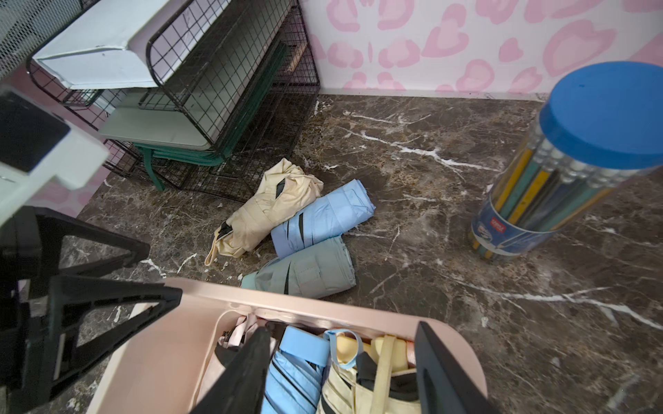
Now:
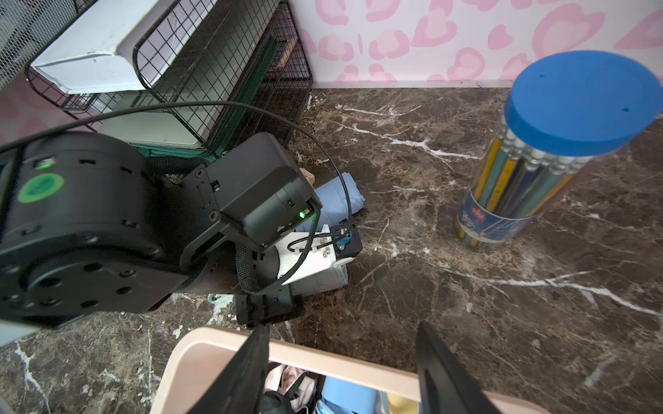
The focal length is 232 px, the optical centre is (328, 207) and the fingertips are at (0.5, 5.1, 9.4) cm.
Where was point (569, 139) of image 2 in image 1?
[616, 151]
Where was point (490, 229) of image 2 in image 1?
[509, 241]
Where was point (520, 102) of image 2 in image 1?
[562, 112]
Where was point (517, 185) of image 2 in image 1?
[547, 197]
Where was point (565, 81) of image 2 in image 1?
[607, 92]
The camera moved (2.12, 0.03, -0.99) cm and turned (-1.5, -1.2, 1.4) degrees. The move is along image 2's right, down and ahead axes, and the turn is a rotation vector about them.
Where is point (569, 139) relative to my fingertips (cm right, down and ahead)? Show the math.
Match in image 1: (616, 151)
Lens distortion: small
Corrected for the turn = (616, 151) rotated by (1.5, 1.2, -1.4) degrees = (629, 136)
Disparity in x = 629 − 569 = 60 px
Pixels from centre = 629 − 328 = 301 px
Depth = (focal length × move right − pixels from centre × move ahead) ÷ disparity = (232 × 2.12 − 301 × (-0.99)) ÷ 60 = (491.84 − (-297.99)) ÷ 60 = 789.83 ÷ 60 = 13.2 cm
Right of the camera ≈ 13.7 cm
Down from the camera ≈ -3.6 cm
From the fingertips = (right, down, depth) − fingertips = (13.7, -3.6, 13.2) − (0.5, 5.1, 9.4) = (13.2, -8.7, 3.8) cm
If I closed now, would that point be between the fingertips? no
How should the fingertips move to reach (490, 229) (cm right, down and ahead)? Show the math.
Match in image 1: (509, 241)
Lens distortion: small
Corrected for the turn = (509, 241) rotated by (1.5, 1.2, -1.4) degrees = (517, 231)
Disparity in x = 517 − 490 = 27 px
Pixels from centre = 517 − 328 = 189 px
Depth = (focal length × move right − pixels from centre × move ahead) ÷ disparity = (232 × 2.12 − 189 × (-0.99)) ÷ 27 = (491.84 − (-187.11)) ÷ 27 = 678.95 ÷ 27 = 25.1 cm
Right of the camera ≈ 17.5 cm
Down from the camera ≈ 2.2 cm
From the fingertips = (right, down, depth) − fingertips = (17.5, 2.2, 25.1) − (0.5, 5.1, 9.4) = (17.0, -2.9, 15.7) cm
If I closed now, would that point be between the fingertips? no
